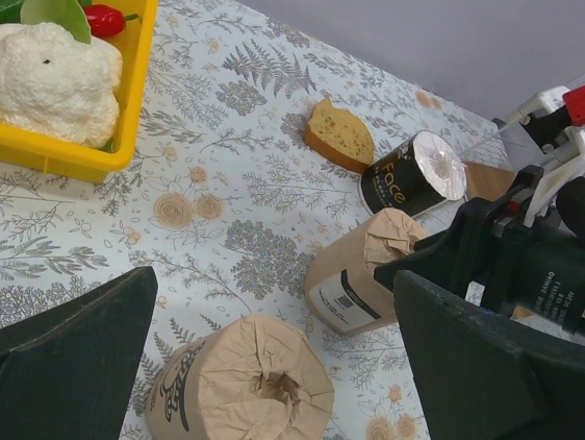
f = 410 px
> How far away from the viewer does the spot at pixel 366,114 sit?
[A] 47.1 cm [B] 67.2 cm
B
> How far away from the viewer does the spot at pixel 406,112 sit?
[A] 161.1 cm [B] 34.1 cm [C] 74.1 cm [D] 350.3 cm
C
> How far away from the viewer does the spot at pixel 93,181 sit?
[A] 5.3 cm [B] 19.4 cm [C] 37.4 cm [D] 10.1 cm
C
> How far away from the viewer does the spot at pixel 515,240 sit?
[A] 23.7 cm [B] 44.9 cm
A
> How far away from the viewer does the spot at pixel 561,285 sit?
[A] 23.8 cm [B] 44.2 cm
A
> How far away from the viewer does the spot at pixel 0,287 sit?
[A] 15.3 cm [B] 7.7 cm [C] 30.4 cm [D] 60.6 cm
C
